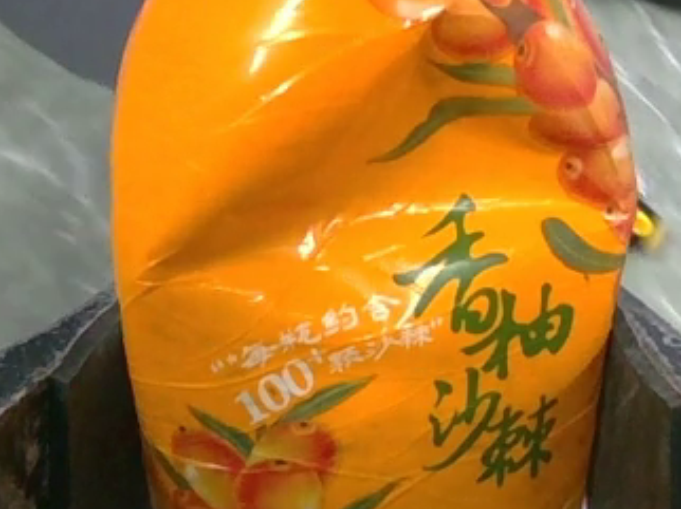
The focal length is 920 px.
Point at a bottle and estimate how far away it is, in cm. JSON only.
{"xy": [375, 163], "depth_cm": 9.0}
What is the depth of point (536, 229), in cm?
9.5
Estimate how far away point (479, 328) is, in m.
0.094
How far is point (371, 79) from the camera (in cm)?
8.6
